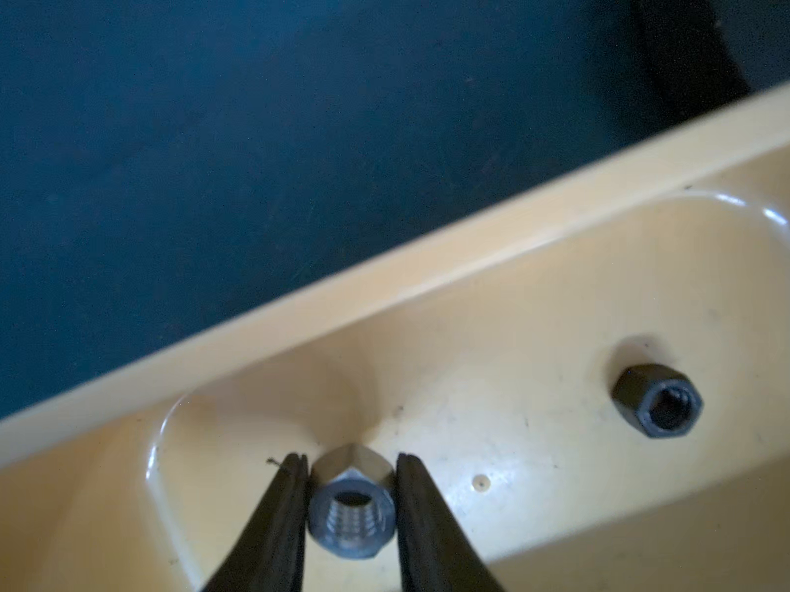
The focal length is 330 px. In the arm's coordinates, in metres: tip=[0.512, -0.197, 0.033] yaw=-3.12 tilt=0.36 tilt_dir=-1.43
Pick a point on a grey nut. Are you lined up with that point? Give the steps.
Grey nut: at (351, 518)
Where the gripper would land: (353, 474)
Gap right in the image ≈ 0.000 m
Gap up in the image ≈ -0.004 m
Image right, in the arm's axes = (cos(yaw), sin(yaw)) = (cos(-3.12), sin(-3.12)) = (-1.000, -0.022)
Image up, in the arm's axes = (-sin(yaw), cos(yaw)) = (0.022, -1.000)
Move = gap right × image right + gap up × image up = 0.000 × (-1.000, -0.022) + (-0.004) × (0.022, -1.000) = (0.000, 0.004) m
New position = tip + move = (0.512, -0.197) + (0.000, 0.004) = (0.512, -0.193) m
Length of the move = √(0.000² + 0.004²) = 0.004 m
Lined up (within 0.02 m)? 0.004 < 0.02, so yes
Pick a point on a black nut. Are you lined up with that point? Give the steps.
Black nut: at (657, 400)
Where the gripper would land: (353, 474)
Gap right in the image ≈ 0.089 m
Gap up in the image ≈ 0.018 m
Image right, in the arm's axes = (cos(yaw), sin(yaw)) = (cos(-3.12), sin(-3.12)) = (-1.000, -0.022)
Image up, in the arm's axes = (-sin(yaw), cos(yaw)) = (0.022, -1.000)
Move = gap right × image right + gap up × image up = 0.089 × (-1.000, -0.022) + 0.018 × (0.022, -1.000) = (-0.089, -0.020) m
New position = tip + move = (0.512, -0.197) + (-0.089, -0.020) = (0.423, -0.217) m
Length of the move = √((-0.089)² + (-0.020)²) = 0.091 m
Lined up (within 0.02 m)? 0.091 ≥ 0.02, so no
